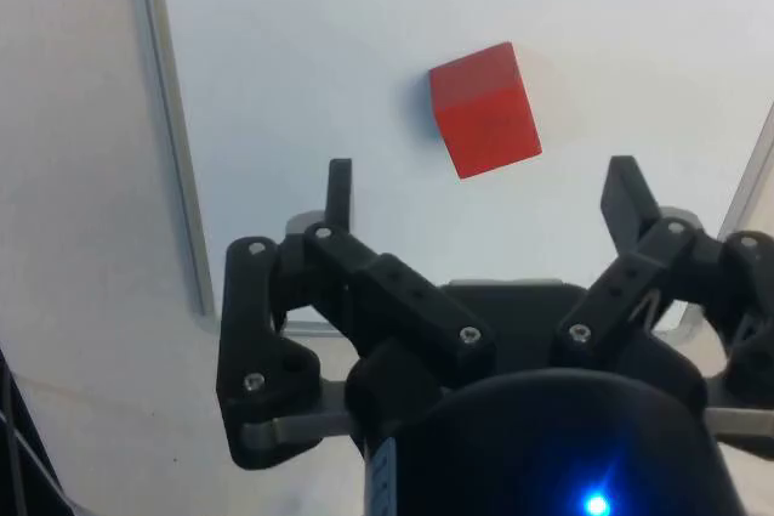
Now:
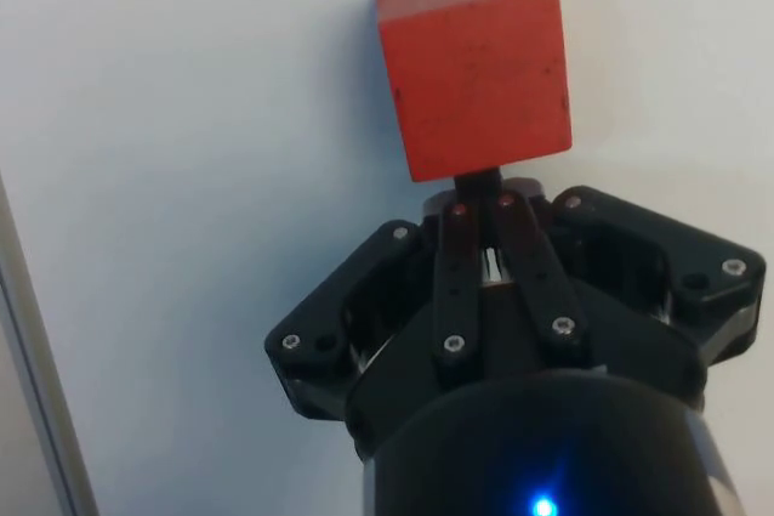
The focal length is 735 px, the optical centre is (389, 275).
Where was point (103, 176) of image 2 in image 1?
[234, 22]
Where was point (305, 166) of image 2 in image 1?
[367, 23]
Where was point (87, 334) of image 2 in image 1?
[211, 132]
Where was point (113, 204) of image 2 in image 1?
[238, 42]
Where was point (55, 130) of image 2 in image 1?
out of view
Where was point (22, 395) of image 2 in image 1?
[161, 173]
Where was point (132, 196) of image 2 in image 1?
[252, 37]
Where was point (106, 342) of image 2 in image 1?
[223, 139]
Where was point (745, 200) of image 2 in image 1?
[656, 62]
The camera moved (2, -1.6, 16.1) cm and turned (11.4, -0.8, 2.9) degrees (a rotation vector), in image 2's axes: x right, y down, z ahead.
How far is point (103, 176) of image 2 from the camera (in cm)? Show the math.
Same point in image 1: (234, 22)
Lens distortion: small
Without the rotation = (234, 22) rotated by (-11.4, 0.8, -2.9) degrees = (243, 185)
Parallax in x = 243 - 103 = 140 px
Pixels from centre = 243 - 389 = -146 px
Depth = (focal length * move right - pixels from centre * move ahead) / parallax = (735 * 2 - (-146) * 16.1) / 140 = (1470 - (-2350.6)) / 140 = 3820.6 / 140 = 27.3 cm
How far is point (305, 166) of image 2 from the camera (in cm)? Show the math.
Same point in image 1: (367, 23)
Lens distortion: small
Without the rotation = (367, 23) rotated by (-11.4, 0.8, -2.9) degrees = (370, 179)
Parallax in x = 370 - 305 = 65 px
Pixels from centre = 370 - 389 = -19 px
Depth = (focal length * move right - pixels from centre * move ahead) / parallax = (735 * 2 - (-19) * 16.1) / 65 = (1470 - (-305.9)) / 65 = 1775.9 / 65 = 27.3 cm
